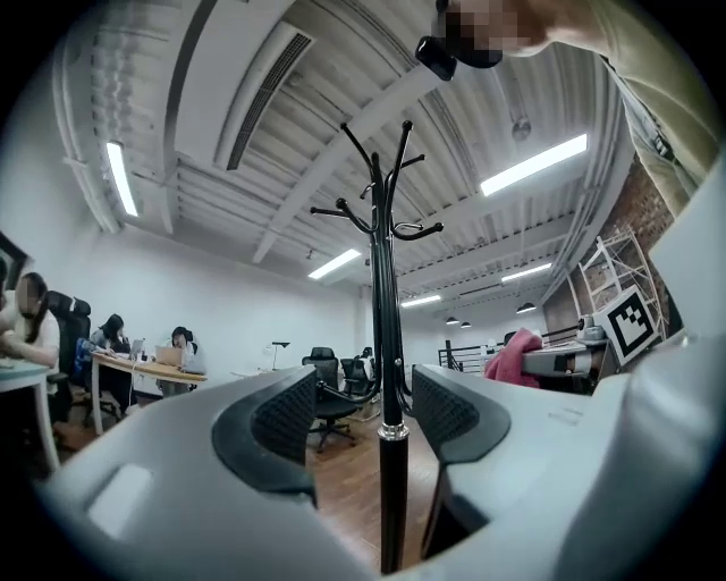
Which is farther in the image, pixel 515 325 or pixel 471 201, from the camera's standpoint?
pixel 515 325

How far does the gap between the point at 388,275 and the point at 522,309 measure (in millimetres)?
5609

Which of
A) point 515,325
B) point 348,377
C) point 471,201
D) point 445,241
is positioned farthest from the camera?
point 515,325

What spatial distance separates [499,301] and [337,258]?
494.9 centimetres

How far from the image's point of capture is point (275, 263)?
3255 mm

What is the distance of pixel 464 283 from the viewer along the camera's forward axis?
482.6 centimetres

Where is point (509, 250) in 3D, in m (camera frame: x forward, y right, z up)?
(2.683, 2.771, 0.656)

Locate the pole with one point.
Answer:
(393,478)

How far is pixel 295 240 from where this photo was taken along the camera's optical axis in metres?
2.779

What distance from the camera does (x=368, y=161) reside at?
0.425 meters

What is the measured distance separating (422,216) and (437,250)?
1.153 meters

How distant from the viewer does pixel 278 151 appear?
1.394 m

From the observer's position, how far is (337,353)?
3871mm

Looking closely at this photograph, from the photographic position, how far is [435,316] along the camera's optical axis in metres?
5.056

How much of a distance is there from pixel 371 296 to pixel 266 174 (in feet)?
13.055

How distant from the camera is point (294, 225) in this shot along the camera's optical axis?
2503 mm

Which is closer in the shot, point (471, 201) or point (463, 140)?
point (463, 140)

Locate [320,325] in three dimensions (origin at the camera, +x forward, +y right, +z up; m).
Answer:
(3.741, -1.027, -0.927)
